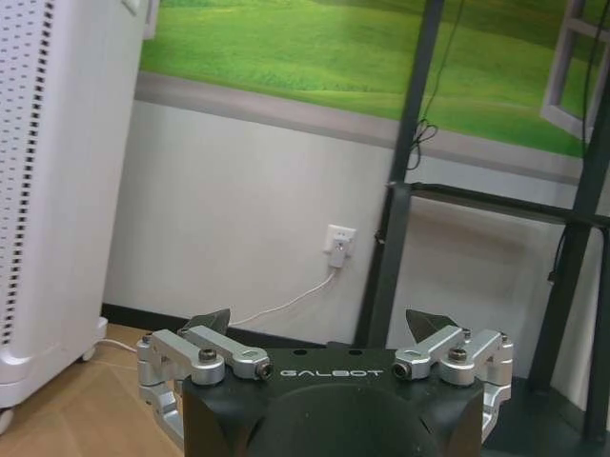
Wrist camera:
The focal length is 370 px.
how far away is pixel x=393, y=146 from the camera in this shot
I need it in centimetres. A rough figure will do.
Answer: About 111 cm.
How far is pixel x=484, y=233 to pixel x=547, y=219 (centimetres)? A rough figure will do.
Answer: About 18 cm.
Taking depth into account, what's the distance between pixel x=409, y=20 and pixel x=393, y=146 (centimetres)? A rough figure will do.
Answer: About 37 cm.
please estimate depth for pixel x=484, y=233
I need it in centimetres. A rough figure will do.
Answer: About 114 cm.
